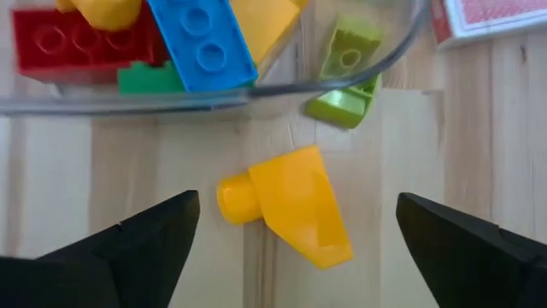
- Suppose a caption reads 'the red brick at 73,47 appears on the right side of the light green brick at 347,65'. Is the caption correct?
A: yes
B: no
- B
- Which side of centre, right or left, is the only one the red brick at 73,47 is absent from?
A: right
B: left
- A
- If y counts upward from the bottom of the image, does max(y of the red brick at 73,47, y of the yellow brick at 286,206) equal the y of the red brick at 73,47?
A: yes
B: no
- A
